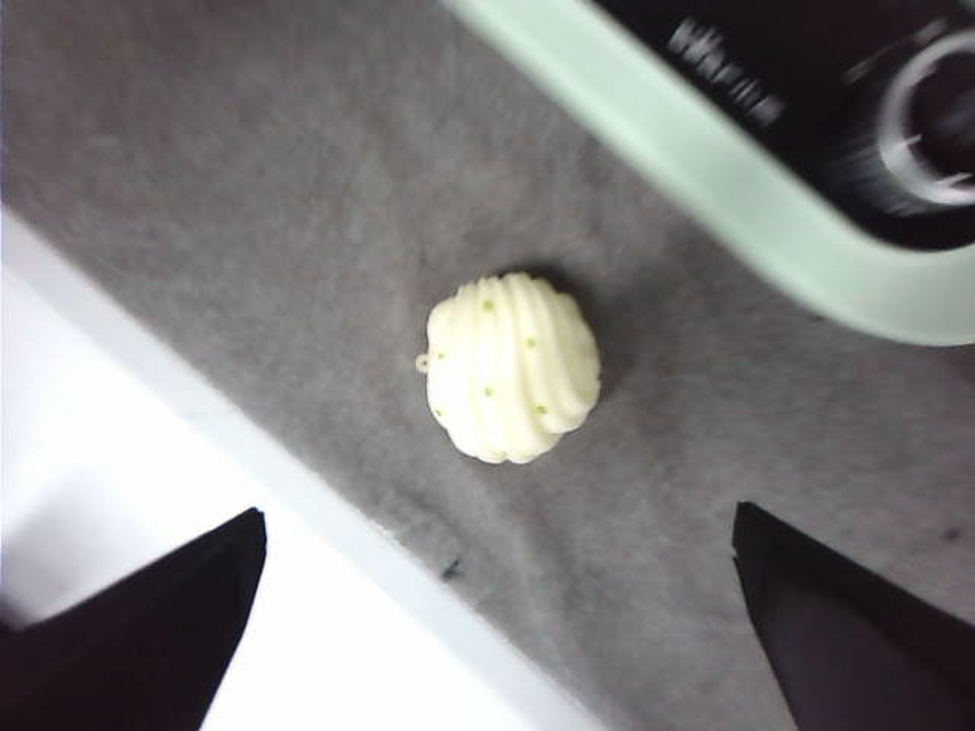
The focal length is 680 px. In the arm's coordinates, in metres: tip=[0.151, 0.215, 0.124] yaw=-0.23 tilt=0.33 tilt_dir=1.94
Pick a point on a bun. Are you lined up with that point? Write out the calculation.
Bun: pixel (514, 367)
Where the gripper would land: (551, 438)
Error right in the image: about -0.011 m
Error up in the image: about 0.021 m
Image right, in the arm's axes = (cos(yaw), sin(yaw)) = (cos(-0.23), sin(-0.23)) = (0.974, -0.228)
Image up, in the arm's axes = (-sin(yaw), cos(yaw)) = (0.228, 0.974)
Move = error right * image right + error up * image up = -0.011 * (0.974, -0.228) + 0.021 * (0.228, 0.974) = (-0.006, 0.023) m
Goal = tip + move = (0.151, 0.215) + (-0.006, 0.023) = (0.145, 0.238) m
Distance to move = sqrt((-0.006)^2 + 0.023^2) = 0.024 m
Lined up (within 0.02 m)? 0.024 >= 0.02, so no
